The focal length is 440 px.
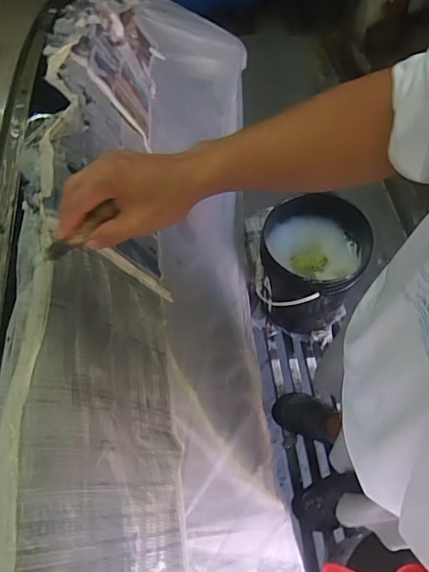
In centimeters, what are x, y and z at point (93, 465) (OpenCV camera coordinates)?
(-12.7, 18.9, 46.2)

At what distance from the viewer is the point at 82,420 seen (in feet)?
1.55

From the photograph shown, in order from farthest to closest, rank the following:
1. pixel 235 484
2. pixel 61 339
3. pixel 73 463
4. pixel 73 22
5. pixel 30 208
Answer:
pixel 73 22
pixel 235 484
pixel 30 208
pixel 61 339
pixel 73 463

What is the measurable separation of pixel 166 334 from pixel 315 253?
2.409ft

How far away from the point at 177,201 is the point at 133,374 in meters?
0.27

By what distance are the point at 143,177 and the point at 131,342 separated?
0.28m

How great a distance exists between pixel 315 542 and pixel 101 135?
1.12 meters

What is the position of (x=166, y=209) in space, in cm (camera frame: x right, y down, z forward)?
(-4.7, -7.4, 42.5)

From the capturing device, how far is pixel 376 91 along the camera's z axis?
381mm

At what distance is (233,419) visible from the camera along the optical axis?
33.08 inches

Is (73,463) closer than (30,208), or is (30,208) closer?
(73,463)

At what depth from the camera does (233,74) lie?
1496 mm

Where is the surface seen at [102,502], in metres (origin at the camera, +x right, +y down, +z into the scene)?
(-0.115, 0.224, 0.452)

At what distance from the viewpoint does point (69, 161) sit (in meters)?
0.64

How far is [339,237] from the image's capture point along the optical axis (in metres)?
1.32

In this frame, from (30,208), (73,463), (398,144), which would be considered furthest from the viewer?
(30,208)

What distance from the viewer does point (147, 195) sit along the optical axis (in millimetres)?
411

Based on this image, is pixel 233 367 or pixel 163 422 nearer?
pixel 163 422

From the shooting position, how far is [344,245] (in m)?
1.33

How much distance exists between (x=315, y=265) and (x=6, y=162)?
929mm

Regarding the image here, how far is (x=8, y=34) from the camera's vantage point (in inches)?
44.51

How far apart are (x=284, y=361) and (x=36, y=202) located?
3.398 ft

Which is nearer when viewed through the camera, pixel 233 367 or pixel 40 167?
pixel 40 167
